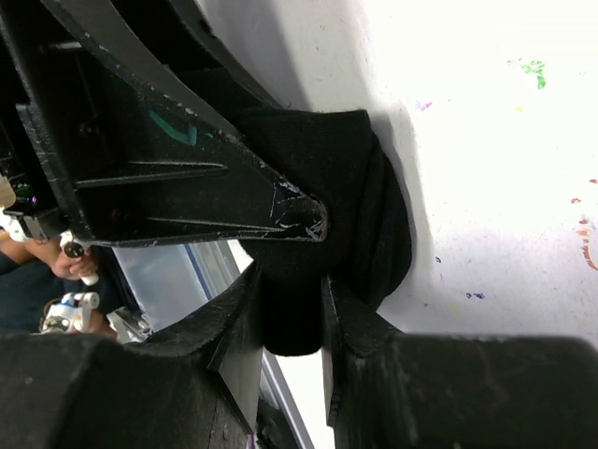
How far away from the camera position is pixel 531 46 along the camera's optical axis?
8.3 cm

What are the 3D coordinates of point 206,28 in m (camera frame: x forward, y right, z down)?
(0.138, -0.038, -0.073)

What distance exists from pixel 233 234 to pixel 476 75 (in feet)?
0.280

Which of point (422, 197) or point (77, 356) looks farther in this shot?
point (422, 197)

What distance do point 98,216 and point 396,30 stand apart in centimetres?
11.2

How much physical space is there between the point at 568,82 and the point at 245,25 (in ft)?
0.419

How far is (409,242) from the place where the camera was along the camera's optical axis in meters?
0.131

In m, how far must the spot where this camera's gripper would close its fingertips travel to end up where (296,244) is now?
0.031

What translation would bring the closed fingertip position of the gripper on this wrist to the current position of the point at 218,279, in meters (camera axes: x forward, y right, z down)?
(0.155, -0.068, 0.028)

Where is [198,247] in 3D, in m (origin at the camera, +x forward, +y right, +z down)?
(0.311, -0.092, 0.021)

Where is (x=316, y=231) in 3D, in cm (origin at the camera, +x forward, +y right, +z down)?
(12.0, 0.3, 0.3)

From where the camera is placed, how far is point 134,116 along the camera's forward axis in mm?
115

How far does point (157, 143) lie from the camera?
0.385 feet

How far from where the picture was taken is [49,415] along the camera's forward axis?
0.030 metres

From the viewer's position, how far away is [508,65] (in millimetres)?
88

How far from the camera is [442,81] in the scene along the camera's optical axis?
0.334 feet

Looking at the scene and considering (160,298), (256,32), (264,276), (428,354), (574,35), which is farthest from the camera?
(160,298)

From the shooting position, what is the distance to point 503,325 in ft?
0.379

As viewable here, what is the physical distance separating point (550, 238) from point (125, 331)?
0.989 meters

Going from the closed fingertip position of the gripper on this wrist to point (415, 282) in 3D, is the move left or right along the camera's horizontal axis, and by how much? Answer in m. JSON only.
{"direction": "right", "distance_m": 0.046}

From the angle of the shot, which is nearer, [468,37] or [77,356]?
[77,356]

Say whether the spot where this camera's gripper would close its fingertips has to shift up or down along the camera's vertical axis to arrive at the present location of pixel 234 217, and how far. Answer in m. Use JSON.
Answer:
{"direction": "up", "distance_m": 0.020}

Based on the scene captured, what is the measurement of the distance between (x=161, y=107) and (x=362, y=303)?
0.082m

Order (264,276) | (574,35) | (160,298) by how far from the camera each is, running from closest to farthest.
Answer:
(574,35), (264,276), (160,298)

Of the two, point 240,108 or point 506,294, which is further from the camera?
point 240,108

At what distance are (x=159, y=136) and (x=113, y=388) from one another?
0.095 m

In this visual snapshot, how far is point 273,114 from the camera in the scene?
11.6cm
